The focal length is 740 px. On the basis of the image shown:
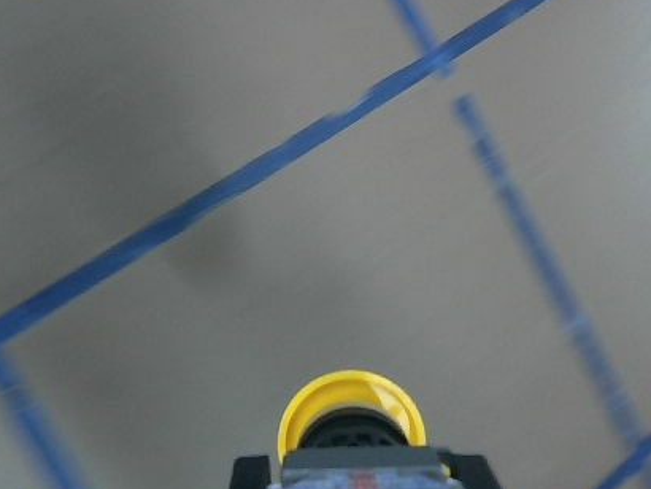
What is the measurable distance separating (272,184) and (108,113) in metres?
0.078

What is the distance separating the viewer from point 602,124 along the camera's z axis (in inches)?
16.09

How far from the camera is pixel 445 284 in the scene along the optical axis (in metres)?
0.367

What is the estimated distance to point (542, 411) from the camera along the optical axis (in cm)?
38.3

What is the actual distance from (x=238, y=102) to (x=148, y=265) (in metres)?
0.085

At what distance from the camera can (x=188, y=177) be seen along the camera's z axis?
322 millimetres

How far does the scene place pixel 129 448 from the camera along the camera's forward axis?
1.004ft

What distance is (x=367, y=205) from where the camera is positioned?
13.91 inches

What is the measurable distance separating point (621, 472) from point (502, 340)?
0.102 m

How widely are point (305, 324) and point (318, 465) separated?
19.9 centimetres

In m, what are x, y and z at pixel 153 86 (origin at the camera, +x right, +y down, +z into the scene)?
(-0.075, -0.069, 0.318)

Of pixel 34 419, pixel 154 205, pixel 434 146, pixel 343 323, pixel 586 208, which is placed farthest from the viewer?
pixel 586 208

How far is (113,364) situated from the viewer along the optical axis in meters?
0.305

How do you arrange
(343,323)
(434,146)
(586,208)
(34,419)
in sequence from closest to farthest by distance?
(34,419) → (343,323) → (434,146) → (586,208)

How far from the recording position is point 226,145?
0.329 m

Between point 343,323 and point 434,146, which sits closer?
point 343,323

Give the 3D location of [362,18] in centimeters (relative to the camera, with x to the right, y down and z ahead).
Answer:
(1.8, -11.0, 35.8)

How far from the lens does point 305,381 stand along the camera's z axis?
337mm

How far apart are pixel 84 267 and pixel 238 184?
0.249 feet

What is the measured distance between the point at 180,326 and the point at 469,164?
6.54 inches

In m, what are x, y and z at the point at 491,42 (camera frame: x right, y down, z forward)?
(0.086, -0.105, 0.385)

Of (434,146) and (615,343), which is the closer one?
(434,146)

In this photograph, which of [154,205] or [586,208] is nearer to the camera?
[154,205]
